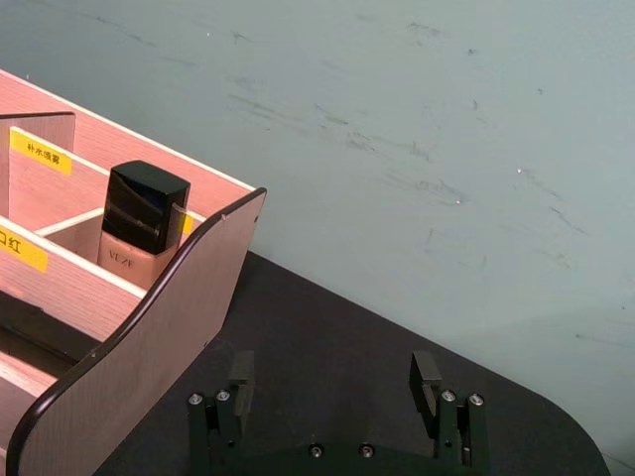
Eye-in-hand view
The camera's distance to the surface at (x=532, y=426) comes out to 382mm.
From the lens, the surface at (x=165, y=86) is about 451mm away.
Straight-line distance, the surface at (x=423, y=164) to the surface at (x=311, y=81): 143mm.
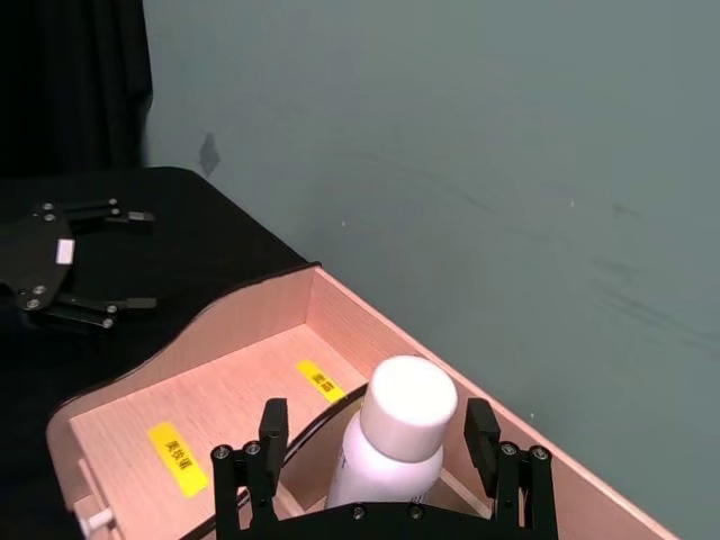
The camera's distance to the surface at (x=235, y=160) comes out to 693mm.
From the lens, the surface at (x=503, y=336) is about 424mm away.
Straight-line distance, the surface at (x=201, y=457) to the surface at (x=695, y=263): 340mm.
